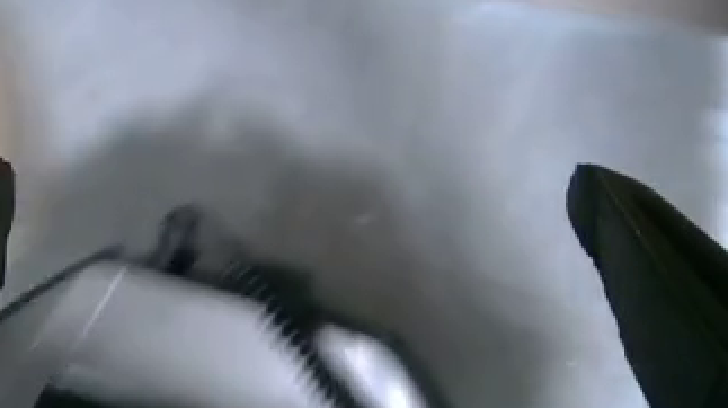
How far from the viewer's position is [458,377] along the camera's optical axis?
29.75 inches

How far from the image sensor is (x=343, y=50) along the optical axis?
0.758 metres

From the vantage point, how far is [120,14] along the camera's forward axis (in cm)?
78.1

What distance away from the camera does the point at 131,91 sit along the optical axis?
78.3 cm

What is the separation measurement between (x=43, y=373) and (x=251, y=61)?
0.380 m

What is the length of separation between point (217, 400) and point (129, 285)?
0.109 meters

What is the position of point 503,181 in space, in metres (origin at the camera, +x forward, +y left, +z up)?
(0.745, -0.132, 0.022)

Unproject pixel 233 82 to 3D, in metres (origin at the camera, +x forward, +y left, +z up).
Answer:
(0.771, 0.139, 0.129)

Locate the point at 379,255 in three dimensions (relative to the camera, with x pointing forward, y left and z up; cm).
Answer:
(76.0, -1.4, -5.3)

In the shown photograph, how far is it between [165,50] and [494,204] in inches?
14.87

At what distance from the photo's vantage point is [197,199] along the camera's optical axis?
780 millimetres

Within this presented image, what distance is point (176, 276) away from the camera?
0.552 metres

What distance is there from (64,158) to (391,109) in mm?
368

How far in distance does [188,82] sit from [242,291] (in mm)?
329

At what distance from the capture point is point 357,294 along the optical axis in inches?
30.08

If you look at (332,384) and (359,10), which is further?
(359,10)

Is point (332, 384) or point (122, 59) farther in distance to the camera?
point (122, 59)

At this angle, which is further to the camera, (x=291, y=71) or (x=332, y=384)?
(x=291, y=71)

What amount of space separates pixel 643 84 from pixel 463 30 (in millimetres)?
171

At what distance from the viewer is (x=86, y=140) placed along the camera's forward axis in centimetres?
79.1

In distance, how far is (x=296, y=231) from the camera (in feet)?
2.522
